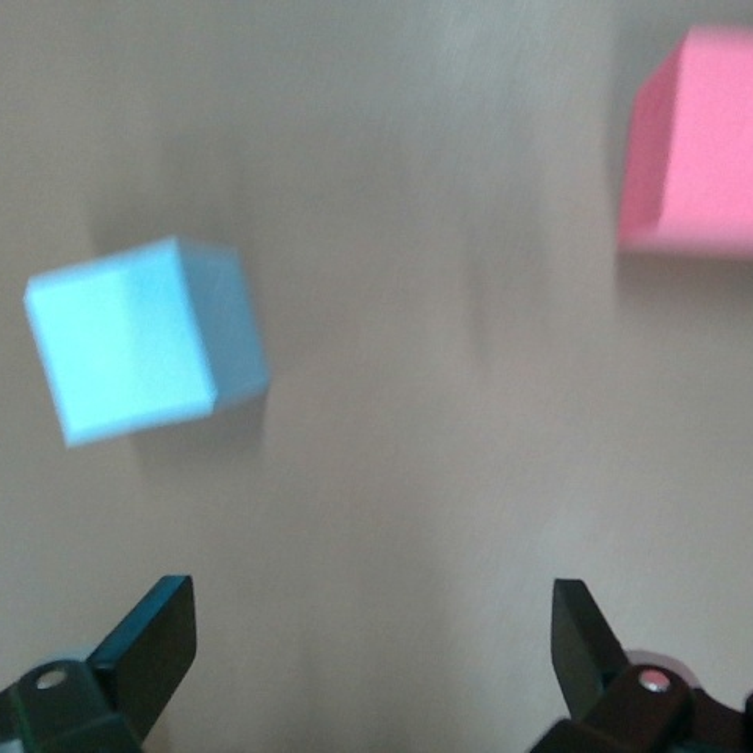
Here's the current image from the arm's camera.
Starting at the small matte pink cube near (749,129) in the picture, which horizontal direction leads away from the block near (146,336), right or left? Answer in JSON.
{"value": "right"}

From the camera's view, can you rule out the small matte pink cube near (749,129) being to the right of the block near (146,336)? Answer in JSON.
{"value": "no"}

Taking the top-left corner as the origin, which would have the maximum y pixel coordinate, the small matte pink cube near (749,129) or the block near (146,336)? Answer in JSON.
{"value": "the block"}

